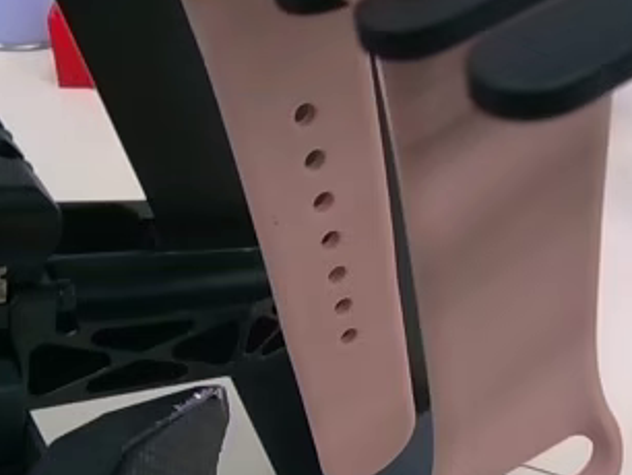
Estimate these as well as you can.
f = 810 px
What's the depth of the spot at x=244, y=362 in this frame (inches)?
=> 5.6 inches
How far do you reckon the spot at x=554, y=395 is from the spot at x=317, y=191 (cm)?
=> 5.2 centimetres
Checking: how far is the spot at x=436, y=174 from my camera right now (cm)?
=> 8.6 centimetres
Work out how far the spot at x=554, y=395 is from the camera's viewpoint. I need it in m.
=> 0.121 metres
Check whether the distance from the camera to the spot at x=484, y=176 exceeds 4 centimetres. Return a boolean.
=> true
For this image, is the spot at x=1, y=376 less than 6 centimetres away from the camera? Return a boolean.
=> false
